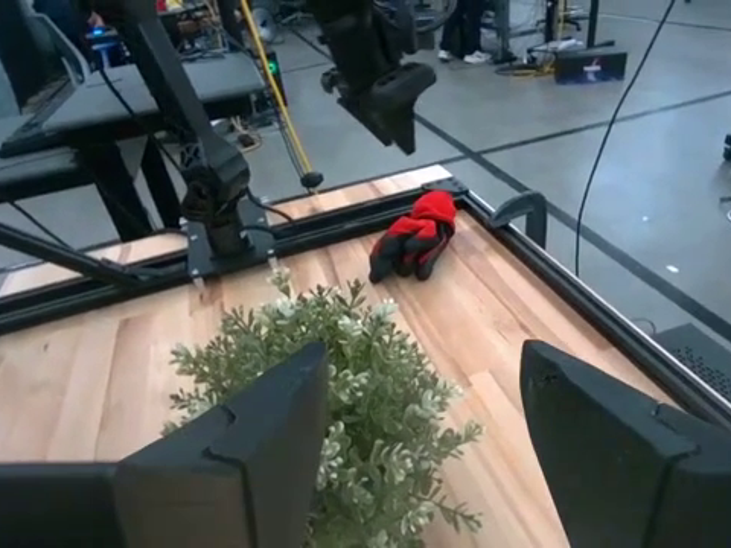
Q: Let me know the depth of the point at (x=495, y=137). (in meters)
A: 3.35
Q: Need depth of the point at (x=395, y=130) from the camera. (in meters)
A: 0.52
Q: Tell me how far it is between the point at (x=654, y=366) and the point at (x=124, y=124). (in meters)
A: 1.05
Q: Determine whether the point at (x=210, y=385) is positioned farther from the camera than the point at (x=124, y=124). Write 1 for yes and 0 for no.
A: 0
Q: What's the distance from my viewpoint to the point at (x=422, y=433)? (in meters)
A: 0.27
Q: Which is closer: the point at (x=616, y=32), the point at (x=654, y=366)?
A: point at (x=654, y=366)
